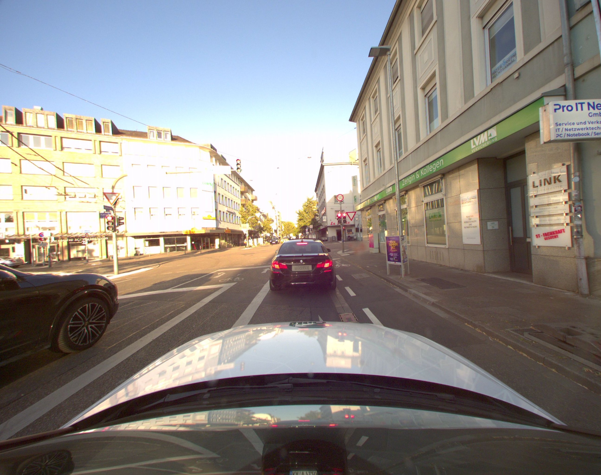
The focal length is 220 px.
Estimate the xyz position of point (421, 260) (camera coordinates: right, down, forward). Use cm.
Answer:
(508, 103, 977)

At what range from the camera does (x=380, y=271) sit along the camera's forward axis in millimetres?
8122

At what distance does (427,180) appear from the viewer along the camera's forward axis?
345 inches

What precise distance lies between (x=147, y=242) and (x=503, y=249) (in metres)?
38.4

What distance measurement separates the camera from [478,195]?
643cm

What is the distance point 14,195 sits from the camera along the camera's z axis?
26.8 metres

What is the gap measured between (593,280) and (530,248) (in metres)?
1.18

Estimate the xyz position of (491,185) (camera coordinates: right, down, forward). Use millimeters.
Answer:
(5316, -1434, 6401)

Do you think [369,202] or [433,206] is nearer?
[433,206]

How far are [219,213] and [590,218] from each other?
41.6 m

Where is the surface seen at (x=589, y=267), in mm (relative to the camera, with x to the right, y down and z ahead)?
(5036, 541, 3983)

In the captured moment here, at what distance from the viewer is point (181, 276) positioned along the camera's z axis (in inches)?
390

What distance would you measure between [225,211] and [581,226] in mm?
43502

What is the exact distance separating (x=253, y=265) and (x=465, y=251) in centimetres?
998

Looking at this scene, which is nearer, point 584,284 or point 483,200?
point 584,284

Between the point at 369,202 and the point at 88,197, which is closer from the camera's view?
the point at 369,202

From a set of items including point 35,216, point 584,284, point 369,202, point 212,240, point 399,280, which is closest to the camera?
point 584,284

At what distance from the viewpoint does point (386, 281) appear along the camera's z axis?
6.78 m

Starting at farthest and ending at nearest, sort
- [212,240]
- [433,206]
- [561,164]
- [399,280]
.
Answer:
[212,240] → [433,206] → [399,280] → [561,164]

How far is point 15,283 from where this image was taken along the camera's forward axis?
250 centimetres

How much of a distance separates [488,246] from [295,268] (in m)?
5.53

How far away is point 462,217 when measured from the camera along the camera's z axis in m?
7.04

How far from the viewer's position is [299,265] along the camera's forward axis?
5.70 meters
